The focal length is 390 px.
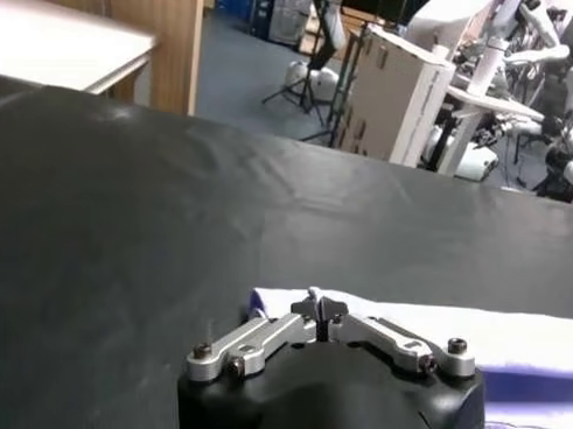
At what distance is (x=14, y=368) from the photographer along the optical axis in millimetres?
218

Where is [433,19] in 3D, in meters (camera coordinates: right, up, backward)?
(0.951, 1.261, -2.421)

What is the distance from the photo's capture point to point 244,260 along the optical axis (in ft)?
1.104

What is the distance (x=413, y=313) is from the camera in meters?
0.320

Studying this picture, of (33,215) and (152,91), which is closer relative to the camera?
(33,215)

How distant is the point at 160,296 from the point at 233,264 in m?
0.069

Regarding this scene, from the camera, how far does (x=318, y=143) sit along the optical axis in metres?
2.778

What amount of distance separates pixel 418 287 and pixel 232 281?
0.579ft

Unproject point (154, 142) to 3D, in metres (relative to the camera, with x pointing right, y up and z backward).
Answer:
(-0.163, 0.089, -0.481)

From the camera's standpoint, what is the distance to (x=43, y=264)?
0.932 feet

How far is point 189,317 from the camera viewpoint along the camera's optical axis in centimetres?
27.3

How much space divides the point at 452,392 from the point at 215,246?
0.244 metres

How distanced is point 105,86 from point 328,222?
0.582 metres

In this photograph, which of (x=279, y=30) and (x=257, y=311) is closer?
(x=257, y=311)

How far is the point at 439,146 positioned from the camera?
7.831 feet

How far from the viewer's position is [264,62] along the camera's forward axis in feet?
15.254

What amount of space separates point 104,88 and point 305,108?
2.869m

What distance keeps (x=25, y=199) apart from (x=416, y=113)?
46.44 inches

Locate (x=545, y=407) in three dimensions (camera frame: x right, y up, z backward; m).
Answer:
(0.182, -0.135, -0.257)

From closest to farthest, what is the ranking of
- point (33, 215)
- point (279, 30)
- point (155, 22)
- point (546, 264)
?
point (33, 215), point (546, 264), point (155, 22), point (279, 30)

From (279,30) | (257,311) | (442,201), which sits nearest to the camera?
(257,311)

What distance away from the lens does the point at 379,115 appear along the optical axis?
1.498 metres

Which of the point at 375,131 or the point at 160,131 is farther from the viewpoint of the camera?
the point at 375,131
